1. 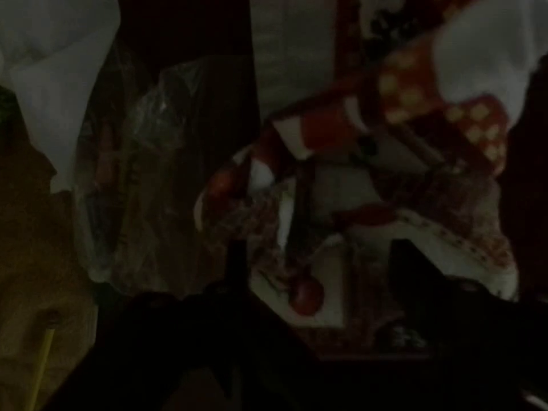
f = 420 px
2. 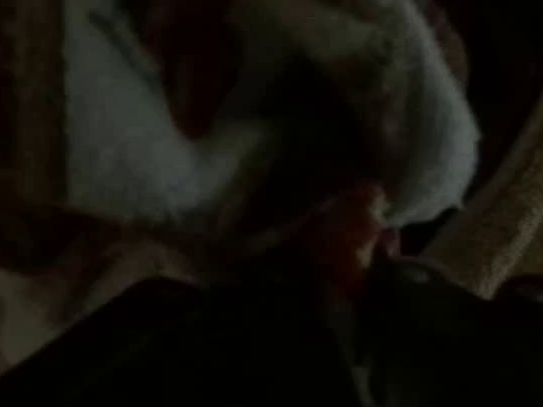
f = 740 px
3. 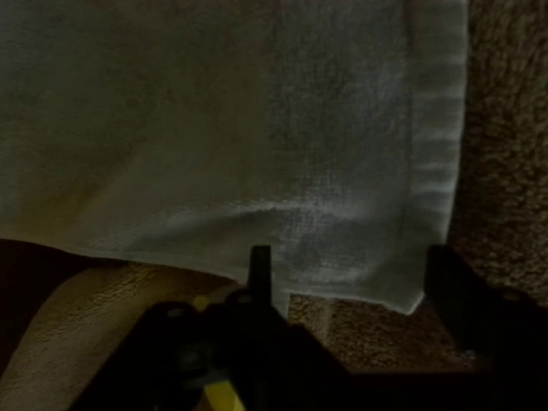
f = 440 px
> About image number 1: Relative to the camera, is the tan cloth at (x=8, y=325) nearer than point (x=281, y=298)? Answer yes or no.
No.
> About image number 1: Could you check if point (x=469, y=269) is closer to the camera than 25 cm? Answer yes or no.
Yes.
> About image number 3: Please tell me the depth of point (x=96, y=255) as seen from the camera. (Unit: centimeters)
About 27.3 cm from the camera.
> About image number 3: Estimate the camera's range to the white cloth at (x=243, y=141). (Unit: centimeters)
The camera is 18.1 cm from the white cloth at (x=243, y=141).
